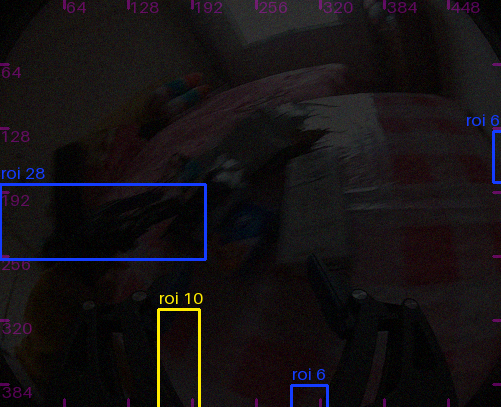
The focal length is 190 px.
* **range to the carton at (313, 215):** 5.7 in.
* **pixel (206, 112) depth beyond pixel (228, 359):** 45.1 in.
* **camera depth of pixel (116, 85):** 60.9 in.
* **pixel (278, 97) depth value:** 32.0 in.
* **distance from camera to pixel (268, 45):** 75.9 in.
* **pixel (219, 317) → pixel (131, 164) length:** 64.2 in.
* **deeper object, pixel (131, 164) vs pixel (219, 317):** Pixel (131, 164).
